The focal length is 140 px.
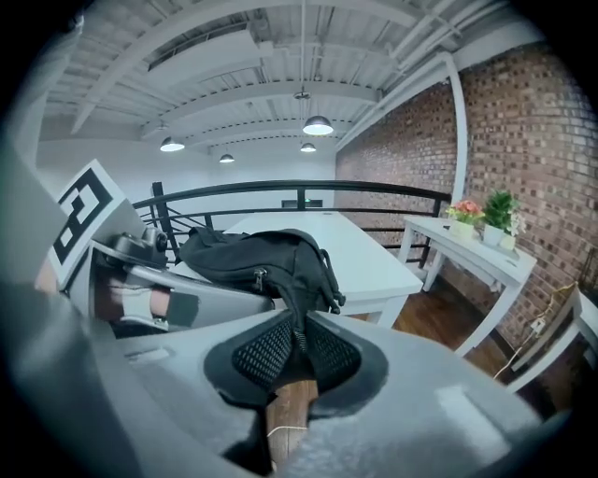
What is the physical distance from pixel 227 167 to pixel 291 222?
6.447 metres

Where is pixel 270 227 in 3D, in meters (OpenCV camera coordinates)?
(-0.141, -0.062, 0.653)

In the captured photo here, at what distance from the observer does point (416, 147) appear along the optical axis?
1437mm

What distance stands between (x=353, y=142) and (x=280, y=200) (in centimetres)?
375.7

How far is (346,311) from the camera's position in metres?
0.267

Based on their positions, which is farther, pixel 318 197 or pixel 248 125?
pixel 318 197

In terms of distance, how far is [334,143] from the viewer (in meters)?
5.291

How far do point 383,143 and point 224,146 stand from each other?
19.940ft

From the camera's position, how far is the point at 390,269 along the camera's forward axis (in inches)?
11.83

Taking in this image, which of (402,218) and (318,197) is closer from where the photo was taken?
(402,218)

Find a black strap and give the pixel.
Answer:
[300, 303]

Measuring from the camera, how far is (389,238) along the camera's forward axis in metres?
2.343

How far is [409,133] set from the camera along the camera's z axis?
4.855 feet

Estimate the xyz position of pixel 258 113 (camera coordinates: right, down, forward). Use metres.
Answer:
(-1.160, -3.497, 3.018)

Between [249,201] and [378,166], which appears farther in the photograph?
[249,201]

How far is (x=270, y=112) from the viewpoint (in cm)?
302.8

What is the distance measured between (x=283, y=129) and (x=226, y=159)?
87.31 inches

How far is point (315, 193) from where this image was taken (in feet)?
20.754
